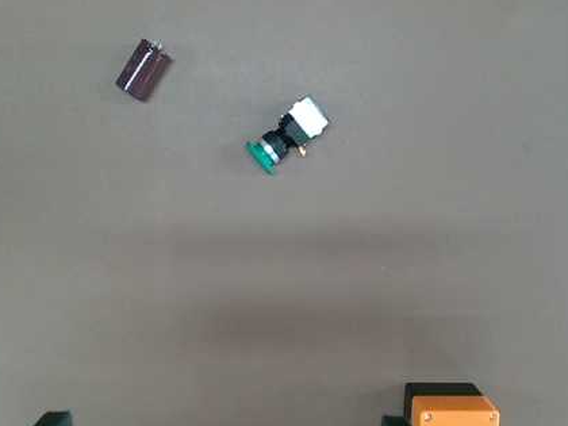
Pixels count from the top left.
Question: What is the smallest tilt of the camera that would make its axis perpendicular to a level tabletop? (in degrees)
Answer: 8°.

